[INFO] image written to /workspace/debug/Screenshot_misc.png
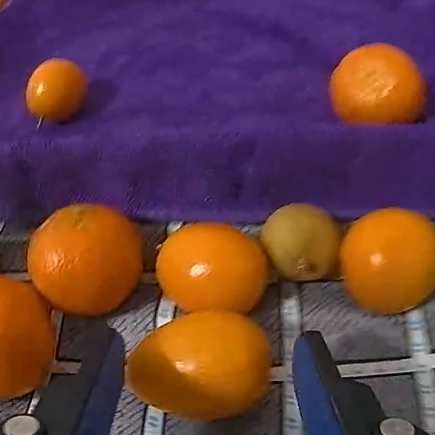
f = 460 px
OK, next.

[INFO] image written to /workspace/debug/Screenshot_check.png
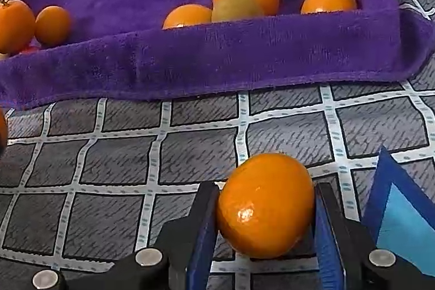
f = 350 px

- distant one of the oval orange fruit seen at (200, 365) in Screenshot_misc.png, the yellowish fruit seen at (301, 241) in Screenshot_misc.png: yellowish fruit
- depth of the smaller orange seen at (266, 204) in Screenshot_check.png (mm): 103
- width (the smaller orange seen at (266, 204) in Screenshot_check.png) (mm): 31
